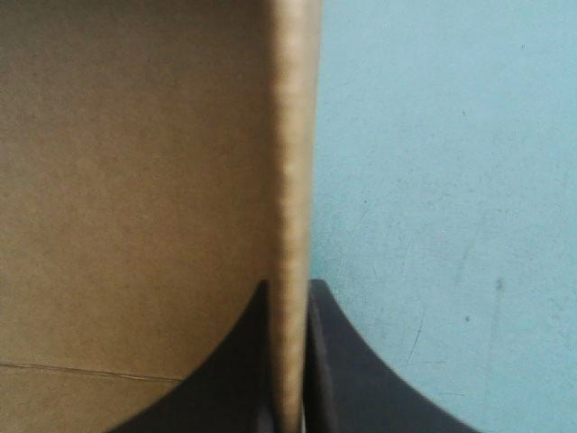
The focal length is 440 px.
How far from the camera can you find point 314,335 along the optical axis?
9.1cm

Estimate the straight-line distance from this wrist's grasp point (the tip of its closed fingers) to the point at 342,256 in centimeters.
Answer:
23.9

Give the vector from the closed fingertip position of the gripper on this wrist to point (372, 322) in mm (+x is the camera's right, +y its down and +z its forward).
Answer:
(64, 65, 219)

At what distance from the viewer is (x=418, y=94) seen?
1.303 ft

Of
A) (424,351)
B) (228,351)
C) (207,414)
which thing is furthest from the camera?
(424,351)

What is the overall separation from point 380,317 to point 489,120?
194 mm

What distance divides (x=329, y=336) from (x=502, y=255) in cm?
31.1

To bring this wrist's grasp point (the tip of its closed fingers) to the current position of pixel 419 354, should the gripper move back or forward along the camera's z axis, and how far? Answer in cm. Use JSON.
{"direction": "forward", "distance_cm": 21.2}

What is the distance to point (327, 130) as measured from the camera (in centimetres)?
38.9

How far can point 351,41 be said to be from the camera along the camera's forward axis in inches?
16.29

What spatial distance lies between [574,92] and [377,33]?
0.18 meters

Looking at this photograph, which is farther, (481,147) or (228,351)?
(481,147)

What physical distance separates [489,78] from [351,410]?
0.40 metres

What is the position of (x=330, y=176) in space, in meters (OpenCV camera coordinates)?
(0.037, -0.016, 0.377)

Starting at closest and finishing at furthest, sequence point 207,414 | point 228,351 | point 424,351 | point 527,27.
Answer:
point 207,414, point 228,351, point 424,351, point 527,27

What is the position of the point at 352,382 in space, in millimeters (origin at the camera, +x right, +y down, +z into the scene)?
(11, 31, 73)

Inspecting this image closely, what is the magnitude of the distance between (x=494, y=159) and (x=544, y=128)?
0.05 m

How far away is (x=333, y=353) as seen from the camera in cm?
8.3

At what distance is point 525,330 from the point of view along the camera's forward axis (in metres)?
0.34

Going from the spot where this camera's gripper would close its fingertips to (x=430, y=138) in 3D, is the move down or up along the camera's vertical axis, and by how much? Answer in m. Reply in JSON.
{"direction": "up", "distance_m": 0.081}

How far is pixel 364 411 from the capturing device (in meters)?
0.06

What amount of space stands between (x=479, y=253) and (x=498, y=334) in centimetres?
6.2

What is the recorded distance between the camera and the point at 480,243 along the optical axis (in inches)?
14.09

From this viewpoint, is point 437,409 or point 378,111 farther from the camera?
point 378,111

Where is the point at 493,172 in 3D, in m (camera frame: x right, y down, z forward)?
(0.172, -0.019, 0.375)

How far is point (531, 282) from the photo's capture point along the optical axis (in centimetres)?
34.8
